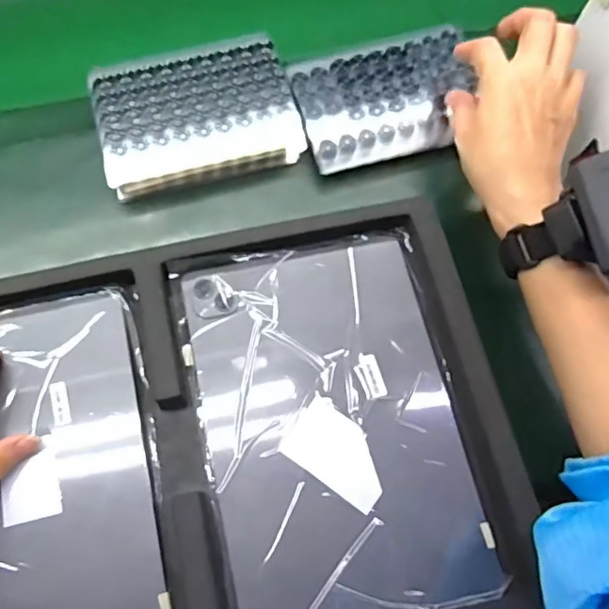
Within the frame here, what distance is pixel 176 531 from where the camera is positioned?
327 millimetres

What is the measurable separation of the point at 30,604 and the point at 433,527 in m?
0.273

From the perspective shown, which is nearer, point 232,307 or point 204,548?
point 204,548

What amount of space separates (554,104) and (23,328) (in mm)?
399

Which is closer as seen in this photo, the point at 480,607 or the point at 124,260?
the point at 480,607

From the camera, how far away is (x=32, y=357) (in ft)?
1.210

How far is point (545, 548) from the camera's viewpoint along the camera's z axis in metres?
0.294

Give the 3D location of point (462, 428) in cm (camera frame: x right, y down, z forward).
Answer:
(10.5, 8.7, 37.9)

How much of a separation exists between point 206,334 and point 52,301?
120 mm

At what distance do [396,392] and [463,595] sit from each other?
0.133 metres

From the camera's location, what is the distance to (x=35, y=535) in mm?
328

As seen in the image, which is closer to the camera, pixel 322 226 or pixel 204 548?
pixel 204 548

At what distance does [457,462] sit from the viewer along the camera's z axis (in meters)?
0.369

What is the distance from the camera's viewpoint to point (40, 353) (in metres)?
0.371

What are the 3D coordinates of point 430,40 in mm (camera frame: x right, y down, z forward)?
(99, -215, 487)

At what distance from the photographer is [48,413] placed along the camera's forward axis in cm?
35.2

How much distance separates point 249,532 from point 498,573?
15.7cm

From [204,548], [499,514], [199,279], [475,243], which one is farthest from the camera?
[475,243]

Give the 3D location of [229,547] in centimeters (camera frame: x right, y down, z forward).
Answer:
(-5.0, 15.7, 33.1)

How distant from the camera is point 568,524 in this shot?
0.944ft

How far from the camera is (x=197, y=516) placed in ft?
1.068

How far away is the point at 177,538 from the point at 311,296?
19.2cm

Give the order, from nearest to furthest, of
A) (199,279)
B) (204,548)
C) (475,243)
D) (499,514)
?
(204,548), (499,514), (199,279), (475,243)
